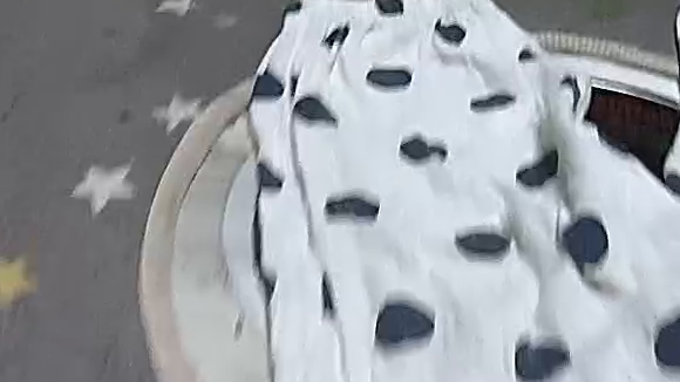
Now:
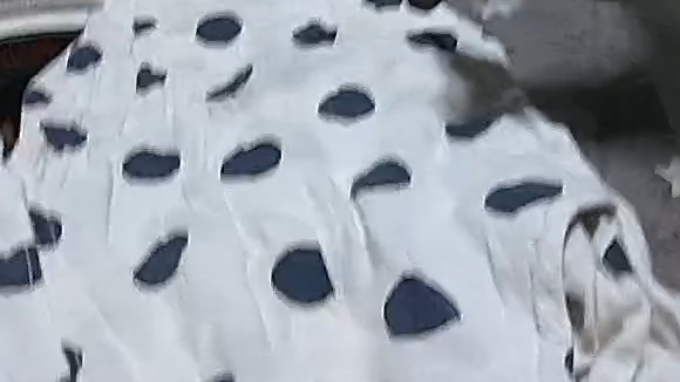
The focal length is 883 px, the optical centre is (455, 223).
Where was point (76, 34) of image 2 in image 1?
out of view
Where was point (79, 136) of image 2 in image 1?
out of view
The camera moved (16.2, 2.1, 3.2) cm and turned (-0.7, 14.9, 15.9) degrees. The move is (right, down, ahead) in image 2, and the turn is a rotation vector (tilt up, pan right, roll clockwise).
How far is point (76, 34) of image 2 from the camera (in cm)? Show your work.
In image 1: out of view, so can't triangulate
Depth ~ 38.9 cm
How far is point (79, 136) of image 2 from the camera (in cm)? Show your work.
In image 1: out of view, so can't triangulate
Depth ~ 30.3 cm
